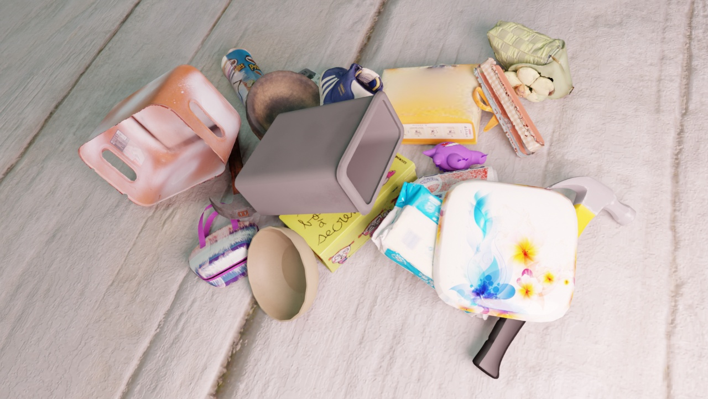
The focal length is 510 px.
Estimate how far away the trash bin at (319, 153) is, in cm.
82.7
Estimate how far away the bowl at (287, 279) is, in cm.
81.5
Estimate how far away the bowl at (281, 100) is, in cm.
101.4
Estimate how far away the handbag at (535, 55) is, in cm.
92.3
